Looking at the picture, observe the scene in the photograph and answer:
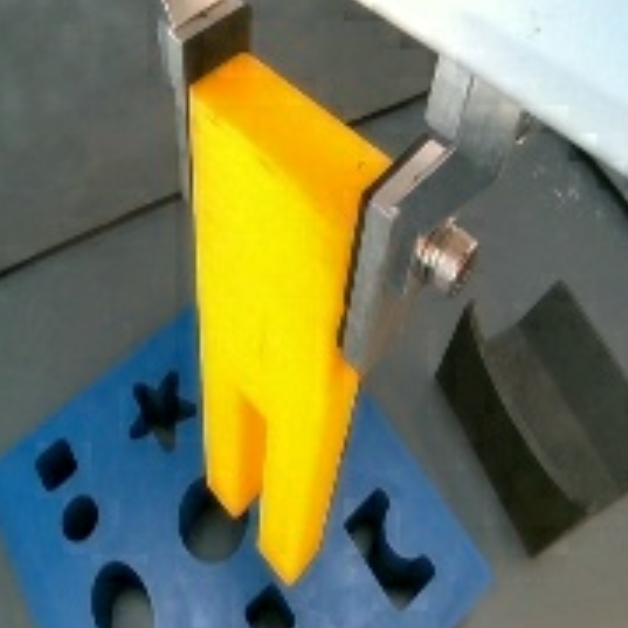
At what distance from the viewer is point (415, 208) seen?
10.9 centimetres

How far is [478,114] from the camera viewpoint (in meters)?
0.10

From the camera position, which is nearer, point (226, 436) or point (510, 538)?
point (226, 436)

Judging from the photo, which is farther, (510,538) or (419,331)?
(419,331)

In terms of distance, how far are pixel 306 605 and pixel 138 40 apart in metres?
0.36

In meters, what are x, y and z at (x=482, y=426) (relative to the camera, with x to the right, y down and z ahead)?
(0.119, 0.061, 0.403)

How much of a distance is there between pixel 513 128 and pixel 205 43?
76 millimetres

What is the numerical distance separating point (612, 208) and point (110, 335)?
0.45 m

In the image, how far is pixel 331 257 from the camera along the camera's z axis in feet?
0.41

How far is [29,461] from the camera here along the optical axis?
13.00 inches

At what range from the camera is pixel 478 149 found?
0.334ft

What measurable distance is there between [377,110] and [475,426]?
261mm

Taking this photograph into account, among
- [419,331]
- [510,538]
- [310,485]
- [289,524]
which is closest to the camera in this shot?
[310,485]

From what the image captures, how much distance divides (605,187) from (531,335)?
0.539 feet

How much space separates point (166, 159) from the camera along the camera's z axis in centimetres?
48.3

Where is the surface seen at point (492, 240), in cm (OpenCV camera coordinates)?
(15.6, -4.8, 50.8)

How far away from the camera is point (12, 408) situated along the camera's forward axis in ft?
1.30

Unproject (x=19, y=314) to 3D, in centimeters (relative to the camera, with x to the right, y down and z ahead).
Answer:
(-24.4, -0.1, 43.1)

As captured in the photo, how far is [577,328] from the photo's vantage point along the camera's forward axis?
0.44m

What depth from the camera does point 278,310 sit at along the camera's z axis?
0.482 ft

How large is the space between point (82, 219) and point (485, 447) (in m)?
0.35

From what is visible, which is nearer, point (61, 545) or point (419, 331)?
point (61, 545)

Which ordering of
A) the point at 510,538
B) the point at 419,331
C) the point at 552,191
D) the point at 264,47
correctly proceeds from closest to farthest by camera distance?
the point at 510,538
the point at 419,331
the point at 264,47
the point at 552,191
